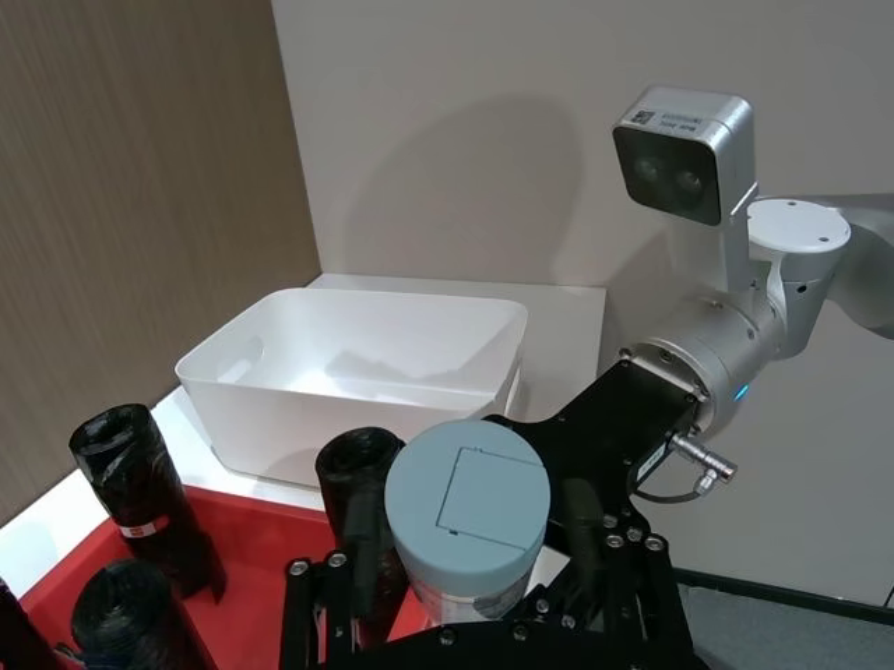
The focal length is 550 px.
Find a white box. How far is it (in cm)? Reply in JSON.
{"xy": [312, 366], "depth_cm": 66.0}
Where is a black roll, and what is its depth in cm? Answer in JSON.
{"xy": [119, 450], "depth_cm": 32.2}
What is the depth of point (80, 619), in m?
0.22
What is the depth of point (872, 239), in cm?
30.0
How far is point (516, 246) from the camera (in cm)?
83.2
